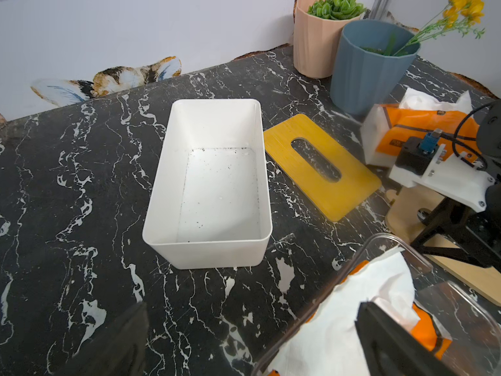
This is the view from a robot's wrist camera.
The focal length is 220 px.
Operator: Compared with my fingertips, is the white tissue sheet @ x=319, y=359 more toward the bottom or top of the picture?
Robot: The white tissue sheet @ x=319, y=359 is closer to the bottom edge than the fingertips.
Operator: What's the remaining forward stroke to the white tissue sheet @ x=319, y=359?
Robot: I'd say 2.8 centimetres.
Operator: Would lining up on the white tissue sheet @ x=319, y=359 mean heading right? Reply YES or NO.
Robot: YES
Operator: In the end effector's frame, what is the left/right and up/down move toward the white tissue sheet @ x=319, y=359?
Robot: The gripper should go 4.7 centimetres right and 8.7 centimetres down.
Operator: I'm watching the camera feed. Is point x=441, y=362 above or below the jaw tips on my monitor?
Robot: Point x=441, y=362 appears below the jaw tips in the frame.
